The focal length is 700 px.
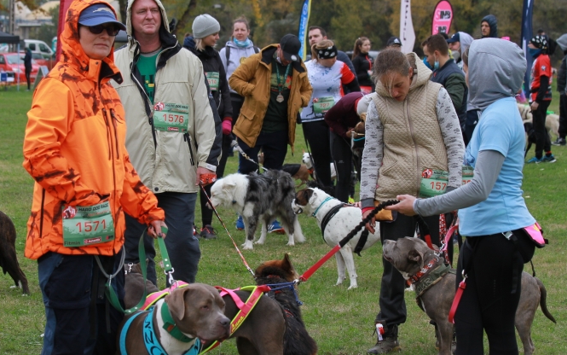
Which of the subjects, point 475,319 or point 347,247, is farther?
point 347,247

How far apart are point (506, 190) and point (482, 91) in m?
0.52

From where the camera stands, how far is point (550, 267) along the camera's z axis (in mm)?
7206

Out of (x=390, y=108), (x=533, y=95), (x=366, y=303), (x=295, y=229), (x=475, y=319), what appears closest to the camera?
(x=475, y=319)

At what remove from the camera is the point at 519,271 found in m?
3.60

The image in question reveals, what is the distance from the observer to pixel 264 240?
8763 millimetres

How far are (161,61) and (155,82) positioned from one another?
139 millimetres

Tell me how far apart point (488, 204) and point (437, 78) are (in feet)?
13.0

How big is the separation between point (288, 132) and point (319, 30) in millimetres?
2529

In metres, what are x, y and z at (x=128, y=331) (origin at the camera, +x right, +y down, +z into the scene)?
(-0.80, 0.79, 3.59)

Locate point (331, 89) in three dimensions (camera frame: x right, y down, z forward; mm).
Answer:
(638, -1180, 9330)

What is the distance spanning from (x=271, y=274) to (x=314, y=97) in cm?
482

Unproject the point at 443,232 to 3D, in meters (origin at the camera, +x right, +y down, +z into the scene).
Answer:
(1.36, 0.47, 5.94)

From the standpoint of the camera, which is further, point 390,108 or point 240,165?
point 240,165

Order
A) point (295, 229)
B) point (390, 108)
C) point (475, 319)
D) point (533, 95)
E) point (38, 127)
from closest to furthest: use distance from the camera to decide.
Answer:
point (38, 127), point (475, 319), point (390, 108), point (295, 229), point (533, 95)

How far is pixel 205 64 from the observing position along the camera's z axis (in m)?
8.05

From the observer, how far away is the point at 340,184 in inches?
359

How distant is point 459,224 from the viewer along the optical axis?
12.4ft

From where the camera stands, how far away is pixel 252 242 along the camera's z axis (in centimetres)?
855

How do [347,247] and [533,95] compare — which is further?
[533,95]

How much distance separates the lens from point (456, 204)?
11.4ft

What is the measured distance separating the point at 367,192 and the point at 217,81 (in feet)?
12.6

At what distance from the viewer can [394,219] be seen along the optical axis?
189 inches
